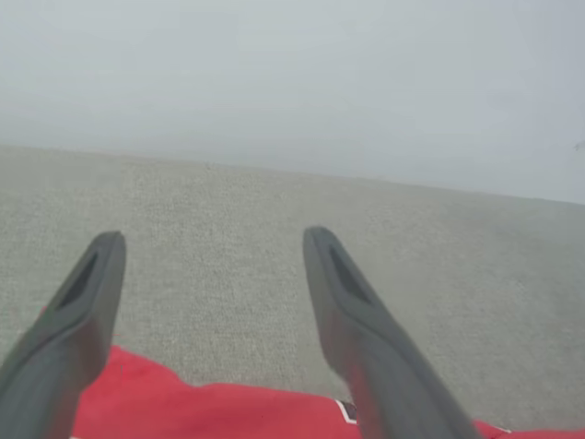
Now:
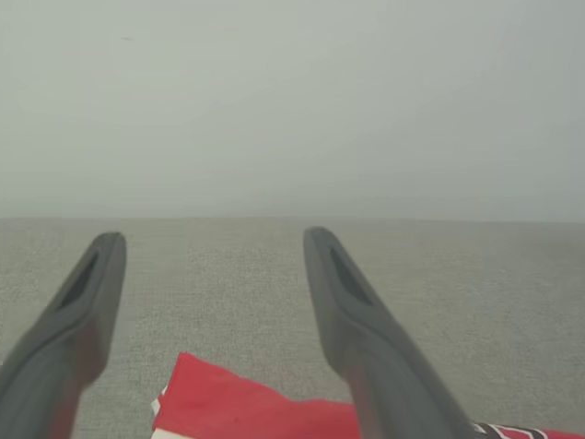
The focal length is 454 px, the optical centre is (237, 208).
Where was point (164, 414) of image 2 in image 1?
hidden
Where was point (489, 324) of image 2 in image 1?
[406, 296]
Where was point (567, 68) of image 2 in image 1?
[506, 37]
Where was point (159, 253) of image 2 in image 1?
[54, 193]
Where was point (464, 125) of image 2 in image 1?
[400, 83]
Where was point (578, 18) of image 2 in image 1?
out of view
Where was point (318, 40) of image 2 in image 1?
out of view
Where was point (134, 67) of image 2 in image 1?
out of view
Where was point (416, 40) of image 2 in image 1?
out of view
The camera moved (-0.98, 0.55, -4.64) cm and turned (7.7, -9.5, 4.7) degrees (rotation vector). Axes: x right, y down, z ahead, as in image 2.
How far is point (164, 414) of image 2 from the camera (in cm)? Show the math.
In image 1: hidden, so can't triangulate
Depth ≈ 25.0 cm
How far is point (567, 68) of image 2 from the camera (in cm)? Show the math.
In image 1: (506, 37)
Lens distortion: too large to triangulate
Depth ≈ 62.3 cm
